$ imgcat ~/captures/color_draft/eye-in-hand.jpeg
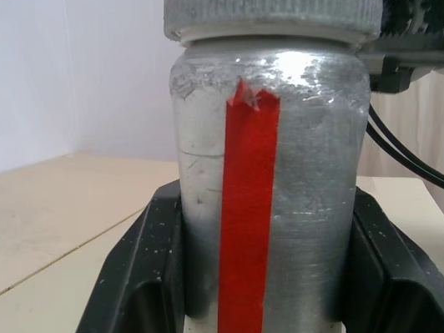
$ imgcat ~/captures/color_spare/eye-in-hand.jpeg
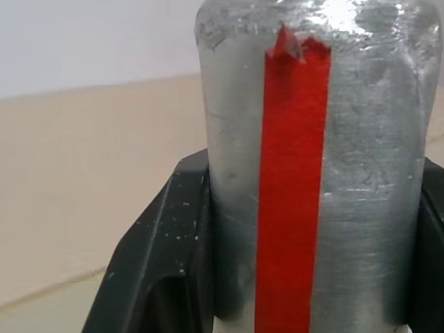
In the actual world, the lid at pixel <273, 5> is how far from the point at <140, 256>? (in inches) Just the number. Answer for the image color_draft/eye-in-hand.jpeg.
2.0
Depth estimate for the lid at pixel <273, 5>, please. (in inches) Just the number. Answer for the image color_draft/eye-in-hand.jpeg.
2.2
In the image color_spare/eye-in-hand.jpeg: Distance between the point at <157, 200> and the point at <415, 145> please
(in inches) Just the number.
1.7
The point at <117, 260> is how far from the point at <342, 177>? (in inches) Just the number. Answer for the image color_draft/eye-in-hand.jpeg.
1.8
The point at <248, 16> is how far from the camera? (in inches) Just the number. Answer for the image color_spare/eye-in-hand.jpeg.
2.3
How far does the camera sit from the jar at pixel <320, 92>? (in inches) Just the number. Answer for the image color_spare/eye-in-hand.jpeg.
2.2
